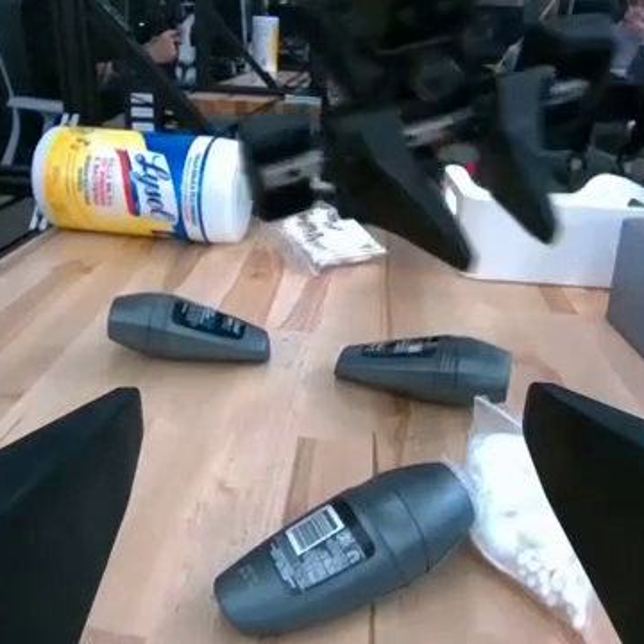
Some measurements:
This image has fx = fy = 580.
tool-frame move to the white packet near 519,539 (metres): 0.09 right, then 0.13 down, then 0.11 forward
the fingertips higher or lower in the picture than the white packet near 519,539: higher
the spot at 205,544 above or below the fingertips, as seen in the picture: below
